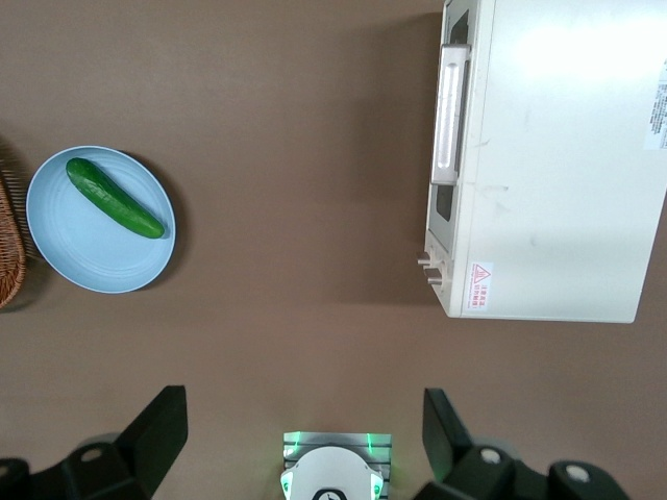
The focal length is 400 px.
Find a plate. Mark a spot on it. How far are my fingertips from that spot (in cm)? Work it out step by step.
Where the fingertips would meet: at (312, 388), depth ≈ 15.5 cm
Plate: at (98, 254), depth ≈ 62.8 cm
Ahead = object depth - fingertip depth = 62.8 - 15.5 = 47.3 cm
Right of the fingertips ≈ -36.8 cm
Down from the fingertips ≈ -4.7 cm
Straight-line distance = sqrt(ahead^2 + right^2 + down^2) = sqrt(47.3^2 + (-36.8)^2 + (-4.7)^2) = 60.1 cm
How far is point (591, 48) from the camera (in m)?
0.36
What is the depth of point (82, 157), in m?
0.58
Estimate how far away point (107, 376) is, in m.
0.70
